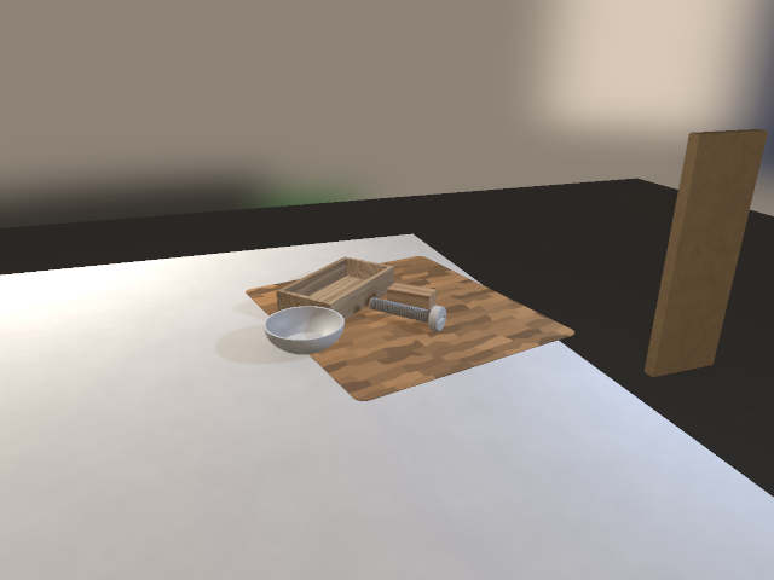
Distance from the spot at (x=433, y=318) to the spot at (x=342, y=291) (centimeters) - 20.5 cm
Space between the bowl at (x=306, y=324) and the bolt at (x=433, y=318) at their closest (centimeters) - 7.7 cm
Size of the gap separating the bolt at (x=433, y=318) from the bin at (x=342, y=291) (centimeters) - 2.5 cm
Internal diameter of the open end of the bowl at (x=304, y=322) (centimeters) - 10.7 cm
